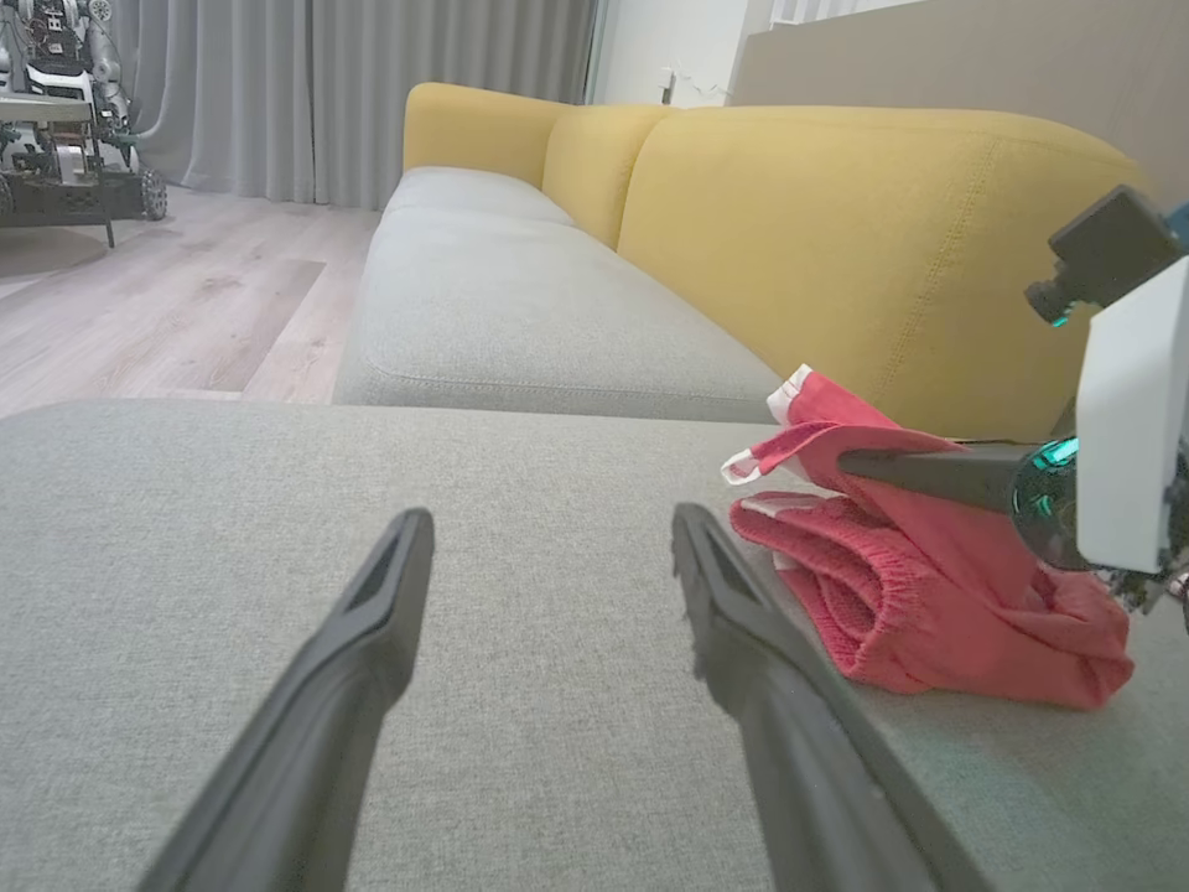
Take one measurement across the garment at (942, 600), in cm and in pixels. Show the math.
True size ≈ 17.4 cm
Endpoints: (777, 436), (1044, 701)
Size in pixels = √((1044 - 777)² + (701 - 436)²) = 376 px
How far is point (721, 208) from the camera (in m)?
1.09
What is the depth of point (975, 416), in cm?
73.5
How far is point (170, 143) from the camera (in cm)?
328.4
